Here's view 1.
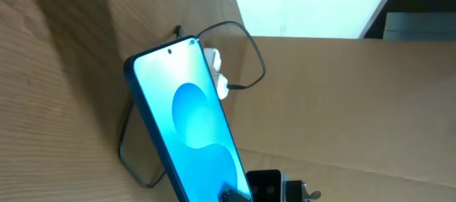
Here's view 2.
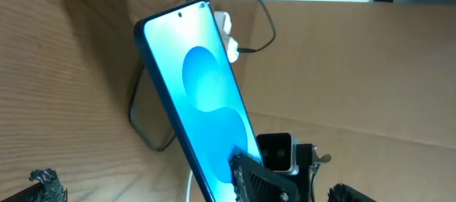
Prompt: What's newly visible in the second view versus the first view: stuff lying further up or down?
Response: down

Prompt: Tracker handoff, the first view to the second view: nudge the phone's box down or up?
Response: up

